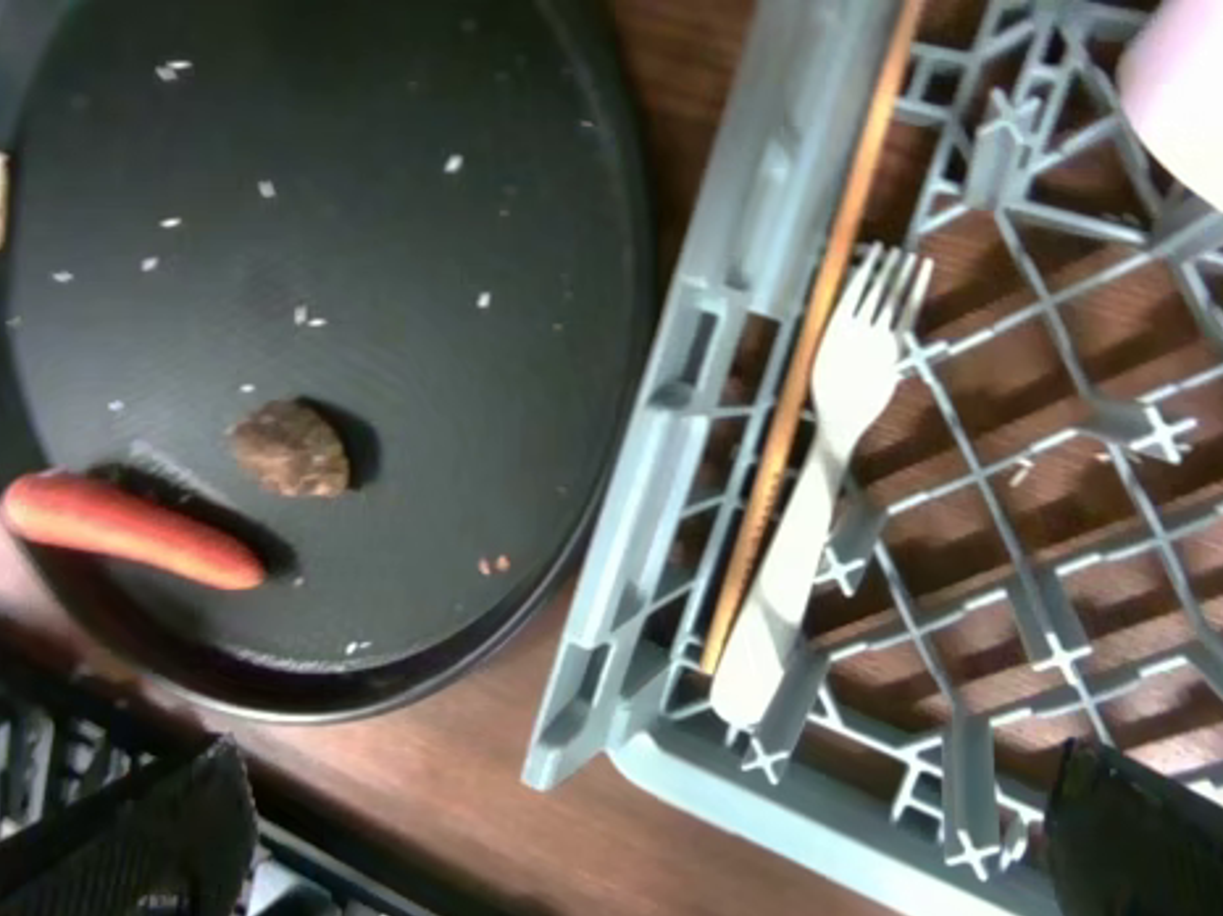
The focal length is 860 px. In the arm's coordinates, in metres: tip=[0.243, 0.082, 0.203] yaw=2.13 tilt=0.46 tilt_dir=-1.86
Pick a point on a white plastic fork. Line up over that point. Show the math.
White plastic fork: at (853, 377)
Spot straight below the gripper: (835, 536)
Offset right in the image ≈ 0.004 m
Offset up in the image ≈ 0.050 m
Image right, in the arm's axes = (cos(yaw), sin(yaw)) = (cos(2.13), sin(2.13)) = (-0.531, 0.848)
Image up, in the arm's axes = (-sin(yaw), cos(yaw)) = (-0.848, -0.531)
Move = offset right × image right + offset up × image up = 0.004 × (-0.531, 0.848) + 0.050 × (-0.848, -0.531) = (-0.045, -0.023) m
New position = tip + move = (0.243, 0.082) + (-0.045, -0.023) = (0.198, 0.059) m
Length of the move = √((-0.045)² + (-0.023)²) = 0.051 m
Lined up before the move (within 0.02 m)? 0.051 ≥ 0.02, so no
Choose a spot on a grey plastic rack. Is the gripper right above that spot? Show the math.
Grey plastic rack: at (958, 827)
Spot straight below the gripper: (835, 536)
Offset right in the image ≈ 0.038 m
Offset up in the image ≈ -0.060 m
Image right, in the arm's axes = (cos(yaw), sin(yaw)) = (cos(2.13), sin(2.13)) = (-0.531, 0.848)
Image up, in the arm's axes = (-sin(yaw), cos(yaw)) = (-0.848, -0.531)
Move = offset right × image right + offset up × image up = 0.038 × (-0.531, 0.848) + (-0.060) × (-0.848, -0.531) = (0.031, 0.064) m
New position = tip + move = (0.243, 0.082) + (0.031, 0.064) = (0.274, 0.146) m
Length of the move = √(0.031² + 0.064²) = 0.071 m
Lined up (within 0.02 m)? 0.071 ≥ 0.02, so no
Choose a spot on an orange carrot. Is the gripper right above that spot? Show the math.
Orange carrot: at (69, 511)
Spot straight below the gripper: (835, 536)
Offset right in the image ≈ -0.330 m
Offset up in the image ≈ -0.007 m, after correcting for the viewing angle (in raw pixels, the point is above the landing spot)
Image right, in the arm's axes = (cos(yaw), sin(yaw)) = (cos(2.13), sin(2.13)) = (-0.531, 0.848)
Image up, in the arm's axes = (-sin(yaw), cos(yaw)) = (-0.848, -0.531)
Move = offset right × image right + offset up × image up = -0.330 × (-0.531, 0.848) + (-0.007) × (-0.848, -0.531) = (0.181, -0.276) m
New position = tip + move = (0.243, 0.082) + (0.181, -0.276) = (0.424, -0.194) m
Length of the move = √(0.181² + (-0.276)²) = 0.330 m
Lined up (within 0.02 m)? 0.330 ≥ 0.02, so no
